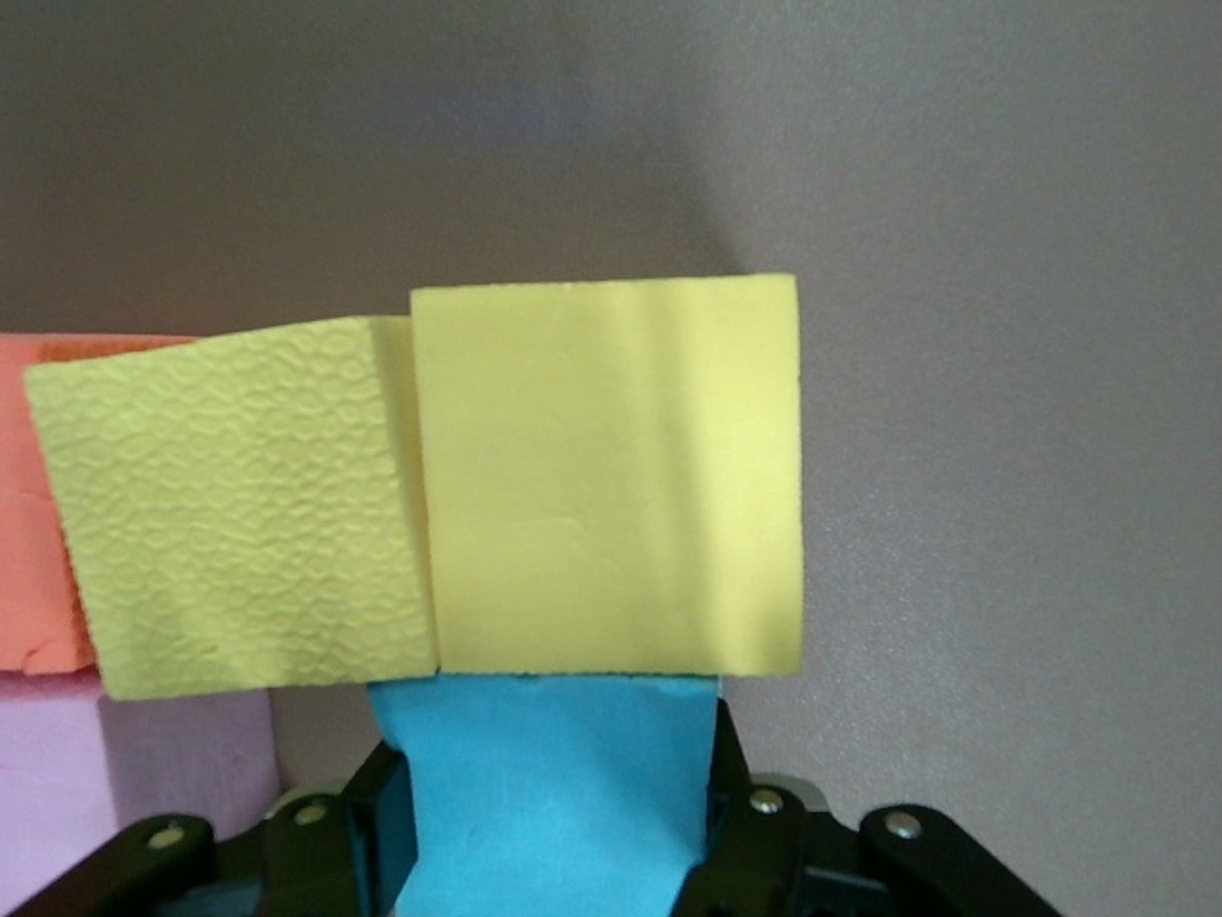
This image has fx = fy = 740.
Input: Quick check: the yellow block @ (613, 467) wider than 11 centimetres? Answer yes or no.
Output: no
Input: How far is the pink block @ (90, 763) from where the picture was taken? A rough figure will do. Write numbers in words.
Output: thirteen centimetres
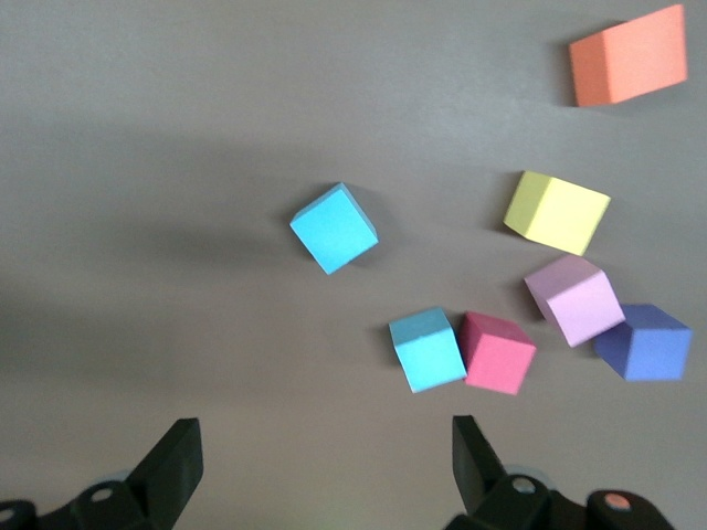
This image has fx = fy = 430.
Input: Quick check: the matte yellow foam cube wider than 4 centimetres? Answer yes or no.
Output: yes
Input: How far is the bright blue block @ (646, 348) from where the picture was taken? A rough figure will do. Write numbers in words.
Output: forty-three centimetres
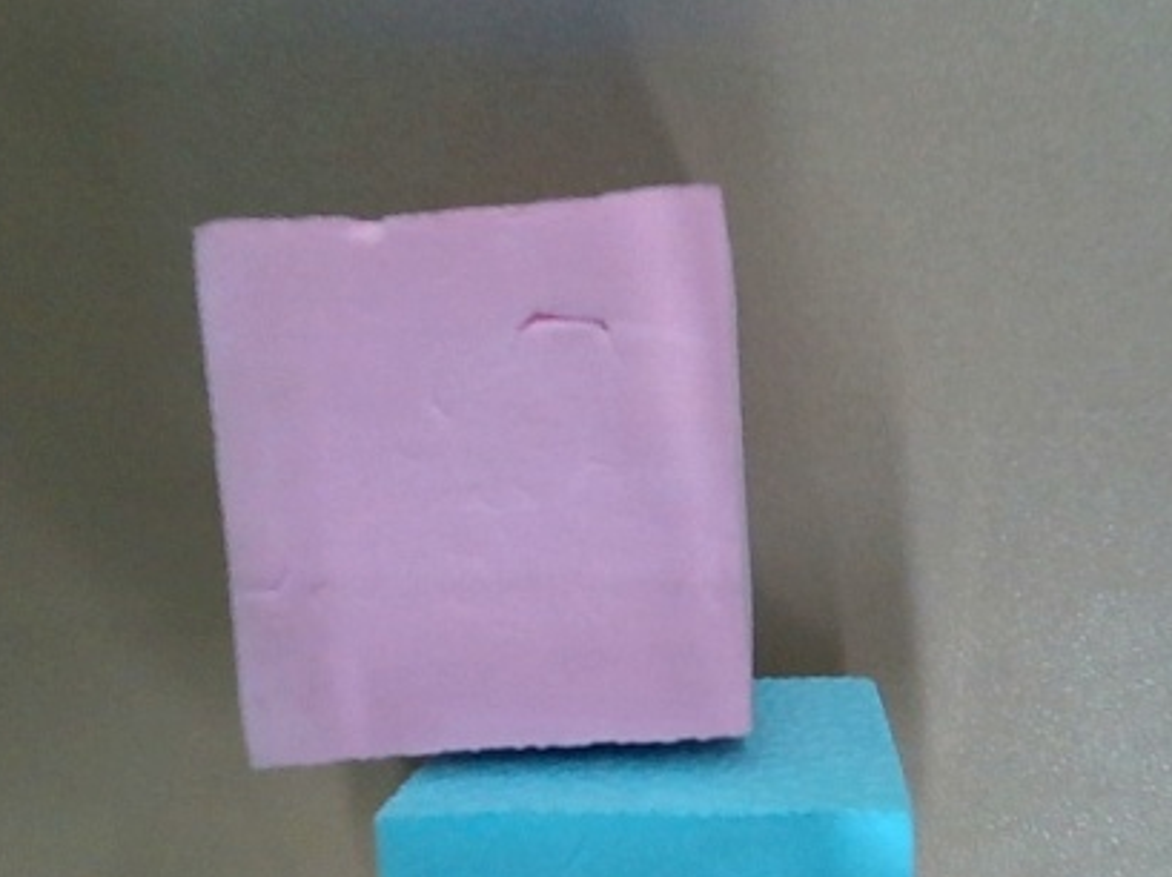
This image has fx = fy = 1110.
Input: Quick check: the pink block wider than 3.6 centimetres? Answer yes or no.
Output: yes
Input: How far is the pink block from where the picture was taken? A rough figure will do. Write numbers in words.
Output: twelve centimetres
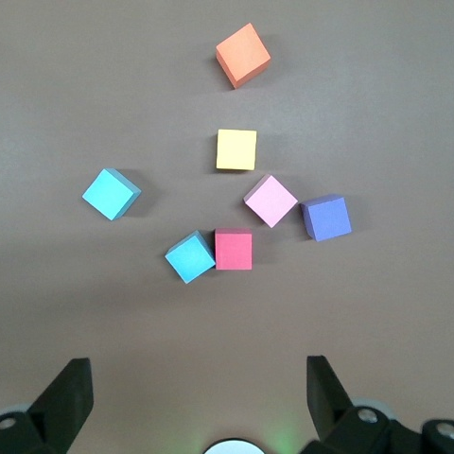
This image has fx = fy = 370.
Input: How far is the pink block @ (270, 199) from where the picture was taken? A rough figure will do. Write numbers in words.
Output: fifty-eight centimetres
